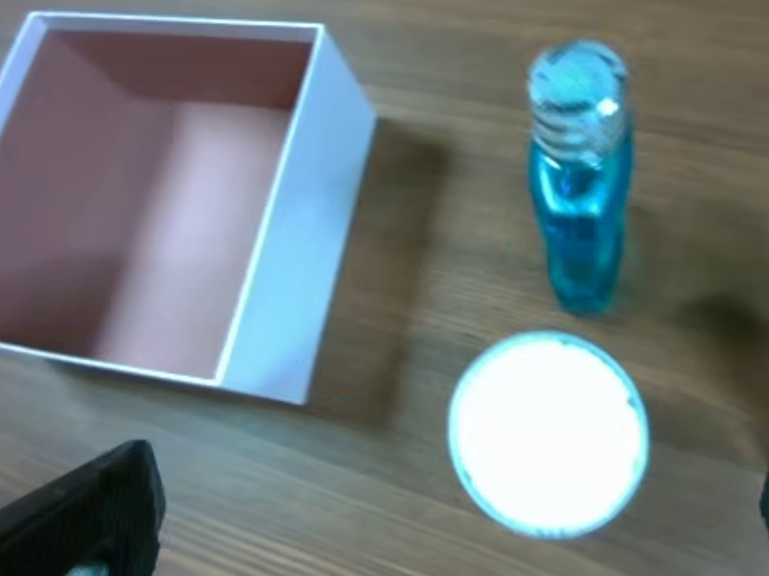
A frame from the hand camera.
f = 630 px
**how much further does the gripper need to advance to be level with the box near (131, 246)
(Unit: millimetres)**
301 millimeters.

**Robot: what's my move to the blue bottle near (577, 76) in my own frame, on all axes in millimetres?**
Right: 31 millimeters; up: 36 millimeters; forward: 135 millimeters.

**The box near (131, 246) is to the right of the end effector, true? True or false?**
False.

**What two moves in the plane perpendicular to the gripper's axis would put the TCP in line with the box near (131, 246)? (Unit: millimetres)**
Left: 230 millimeters; down: 102 millimeters.

